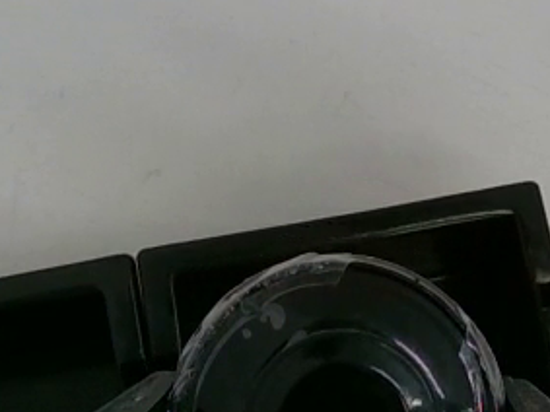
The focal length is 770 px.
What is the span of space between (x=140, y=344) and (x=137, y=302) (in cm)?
1.2

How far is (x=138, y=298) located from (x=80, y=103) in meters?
0.13

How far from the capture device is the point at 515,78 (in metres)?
0.31

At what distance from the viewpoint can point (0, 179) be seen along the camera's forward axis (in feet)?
1.05

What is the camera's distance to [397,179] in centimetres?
30.6

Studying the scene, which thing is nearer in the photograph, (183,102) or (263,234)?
(263,234)

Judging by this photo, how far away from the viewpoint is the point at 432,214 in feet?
0.72

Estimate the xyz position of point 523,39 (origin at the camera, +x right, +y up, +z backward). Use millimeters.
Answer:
(104, 69, -319)

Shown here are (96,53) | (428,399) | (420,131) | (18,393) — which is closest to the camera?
(428,399)

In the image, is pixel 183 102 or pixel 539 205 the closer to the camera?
pixel 539 205

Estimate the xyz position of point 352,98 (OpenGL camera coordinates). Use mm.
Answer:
(32, 43, -318)

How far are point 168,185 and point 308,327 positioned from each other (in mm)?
199

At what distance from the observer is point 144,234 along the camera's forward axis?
30.8cm

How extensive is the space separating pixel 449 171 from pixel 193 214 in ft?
0.34

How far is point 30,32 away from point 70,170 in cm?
6.3

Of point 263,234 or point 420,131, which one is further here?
point 420,131

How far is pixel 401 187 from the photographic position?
0.30 metres

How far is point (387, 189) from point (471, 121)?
0.148ft

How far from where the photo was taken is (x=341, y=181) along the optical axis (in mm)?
308

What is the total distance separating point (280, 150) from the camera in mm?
313

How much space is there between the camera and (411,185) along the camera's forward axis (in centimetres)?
30.5

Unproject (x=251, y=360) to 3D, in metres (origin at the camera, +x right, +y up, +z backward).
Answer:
(-0.004, -0.025, -0.122)

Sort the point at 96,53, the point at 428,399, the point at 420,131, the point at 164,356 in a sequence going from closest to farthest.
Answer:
the point at 428,399, the point at 164,356, the point at 420,131, the point at 96,53
